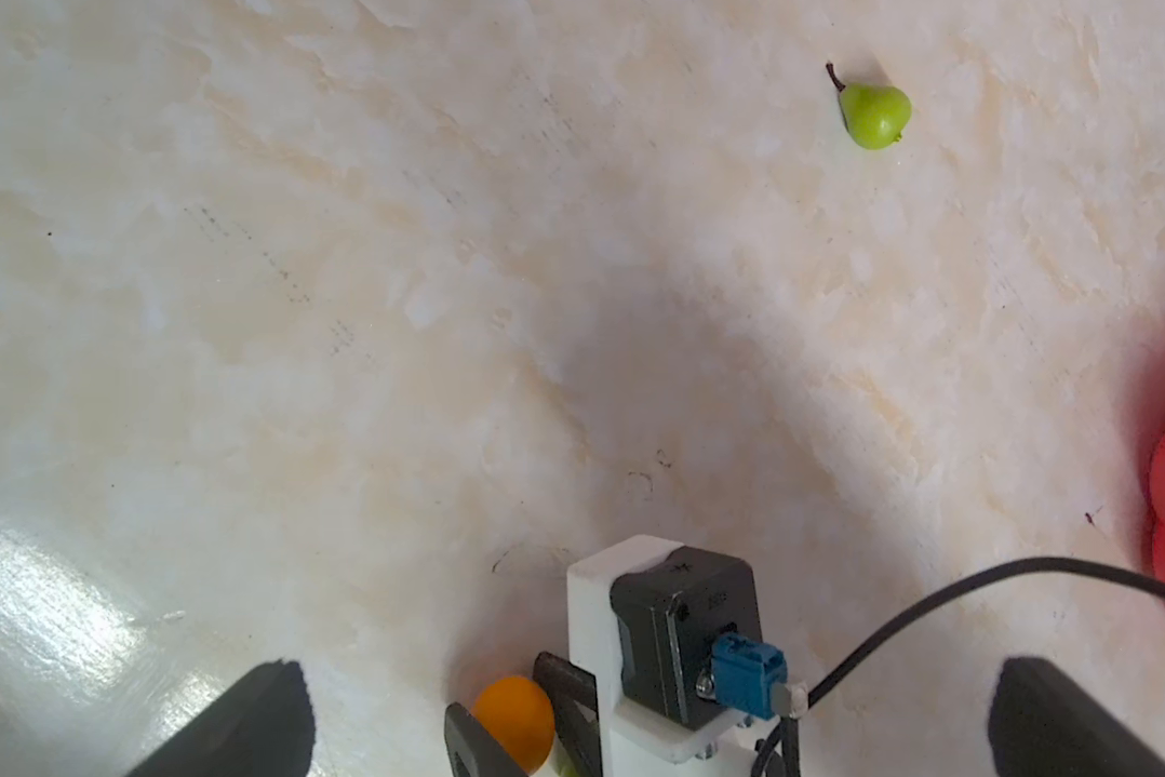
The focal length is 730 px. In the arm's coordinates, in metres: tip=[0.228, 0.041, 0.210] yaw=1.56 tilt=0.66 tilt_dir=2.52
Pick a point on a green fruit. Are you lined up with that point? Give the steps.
Green fruit: at (874, 106)
Spot straight below the gripper: (419, 469)
Error right in the image ≈ 0.205 m
Error up in the image ≈ 0.150 m
Image right, in the arm's axes = (cos(yaw), sin(yaw)) = (cos(1.56), sin(1.56)) = (0.011, 1.000)
Image up, in the arm's axes = (-sin(yaw), cos(yaw)) = (-1.000, 0.011)
Move = error right · image right + error up · image up = 0.205 · (0.011, 1.000) + 0.150 · (-1.000, 0.011) = (-0.148, 0.207) m
Target = tip + move = (0.228, 0.041) + (-0.148, 0.207) = (0.080, 0.248) m
Length of the move = √((-0.148)² + 0.207²) = 0.254 m
Lined up (within 0.02 m)? 0.254 ≥ 0.02, so no
